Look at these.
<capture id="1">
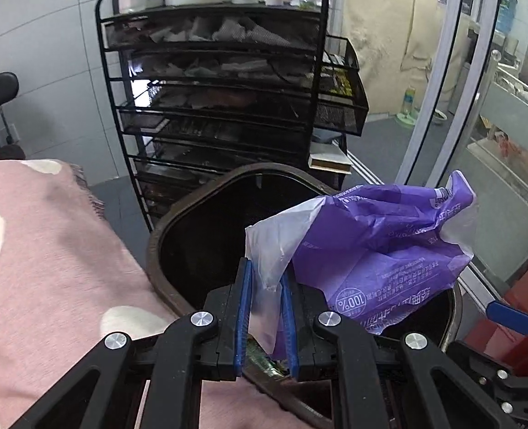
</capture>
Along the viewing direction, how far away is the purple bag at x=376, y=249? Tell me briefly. Somewhere near 0.133 m.
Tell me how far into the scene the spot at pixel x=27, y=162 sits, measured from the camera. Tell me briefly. Approximately 0.275 m.
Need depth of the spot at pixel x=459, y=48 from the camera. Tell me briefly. Approximately 0.695 m.
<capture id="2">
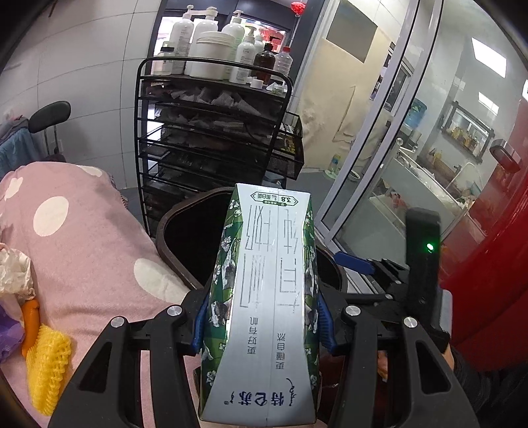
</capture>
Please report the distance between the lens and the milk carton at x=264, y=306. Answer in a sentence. I'd say 0.071 m.
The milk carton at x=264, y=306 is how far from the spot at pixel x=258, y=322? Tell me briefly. About 0.006 m.
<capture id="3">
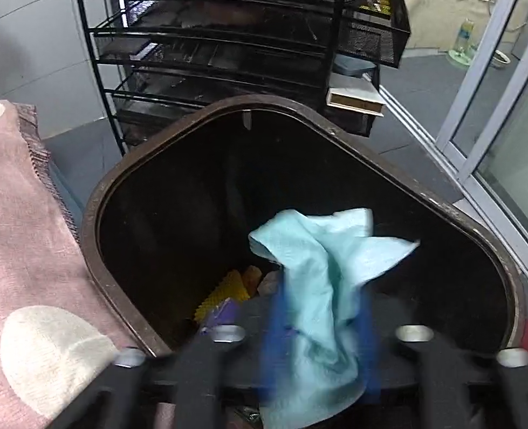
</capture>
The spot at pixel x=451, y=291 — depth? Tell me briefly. 0.241 m.
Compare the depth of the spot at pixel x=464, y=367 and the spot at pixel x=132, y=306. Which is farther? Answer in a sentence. The spot at pixel x=132, y=306 is more distant.
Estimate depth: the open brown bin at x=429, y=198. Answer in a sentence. The camera is 0.219 m from the open brown bin at x=429, y=198.
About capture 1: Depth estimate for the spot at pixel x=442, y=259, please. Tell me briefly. Maybe 0.141 m.
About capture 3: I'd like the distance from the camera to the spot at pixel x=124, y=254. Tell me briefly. 0.244 m, roughly.
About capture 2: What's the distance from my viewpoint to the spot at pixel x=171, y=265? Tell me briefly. Looks like 0.243 m.
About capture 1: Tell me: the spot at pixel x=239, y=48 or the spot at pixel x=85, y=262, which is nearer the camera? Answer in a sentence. The spot at pixel x=85, y=262 is the nearer one.
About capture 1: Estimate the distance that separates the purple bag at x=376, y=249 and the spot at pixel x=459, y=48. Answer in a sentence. My estimate is 1.047 m.
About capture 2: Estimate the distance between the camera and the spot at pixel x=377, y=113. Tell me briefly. Approximately 0.815 m.
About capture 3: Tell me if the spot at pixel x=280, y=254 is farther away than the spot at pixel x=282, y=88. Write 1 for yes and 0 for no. 0
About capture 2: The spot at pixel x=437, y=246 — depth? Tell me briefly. Roughly 0.099 m.
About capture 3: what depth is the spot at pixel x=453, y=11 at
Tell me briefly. Approximately 1.321 m.
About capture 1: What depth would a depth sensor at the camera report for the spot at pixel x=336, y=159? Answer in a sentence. It's 0.555 m away.
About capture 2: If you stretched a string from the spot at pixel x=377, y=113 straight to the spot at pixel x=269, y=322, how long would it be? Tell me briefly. Best guess: 1.113 m.
